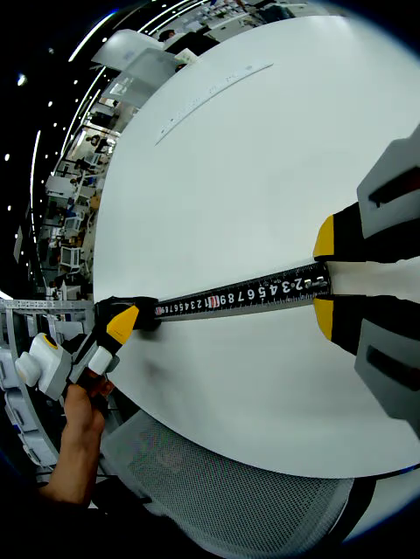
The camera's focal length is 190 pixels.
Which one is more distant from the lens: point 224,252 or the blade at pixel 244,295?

Point 224,252

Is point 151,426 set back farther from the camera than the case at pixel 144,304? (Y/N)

Y

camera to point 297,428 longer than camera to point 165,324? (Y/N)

N

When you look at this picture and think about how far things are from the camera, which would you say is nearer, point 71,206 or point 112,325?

Point 112,325

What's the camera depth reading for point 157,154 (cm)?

About 30.2 centimetres

